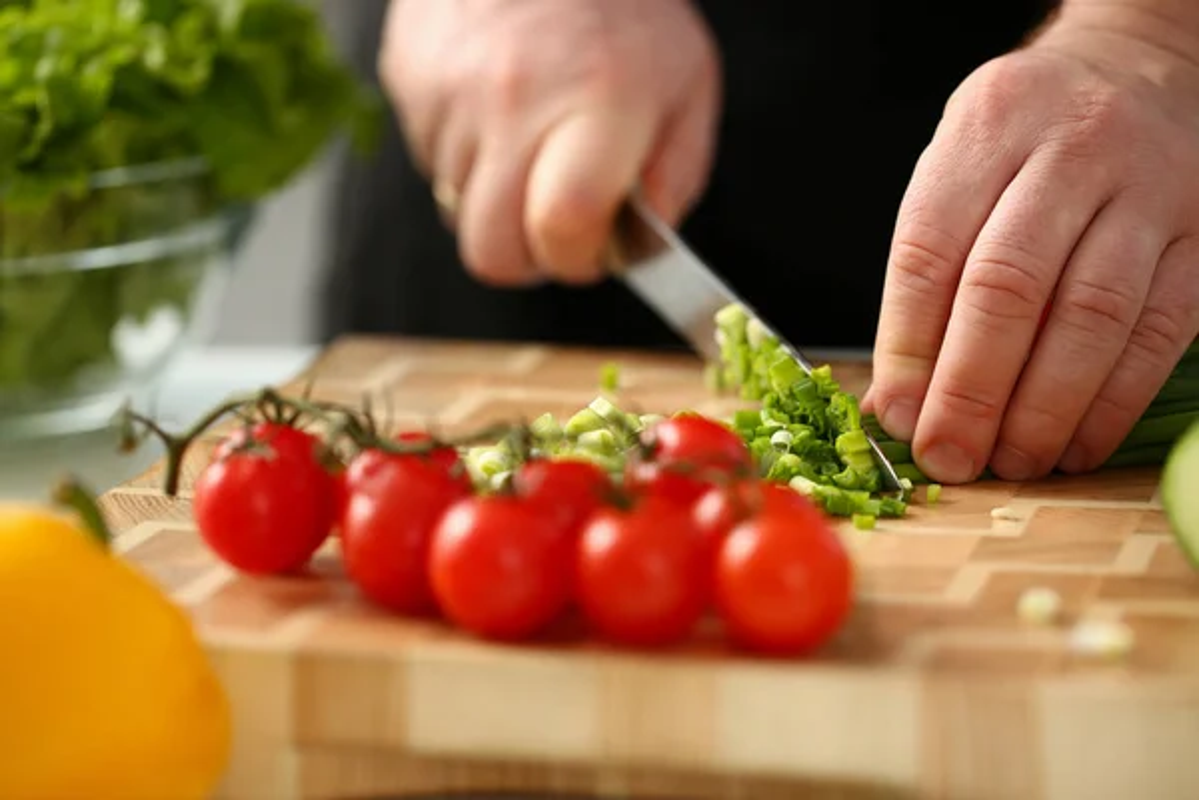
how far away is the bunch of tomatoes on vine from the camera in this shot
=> 549 mm.
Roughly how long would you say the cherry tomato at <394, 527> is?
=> 31 mm.
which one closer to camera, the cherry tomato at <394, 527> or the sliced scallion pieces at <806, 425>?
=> The cherry tomato.
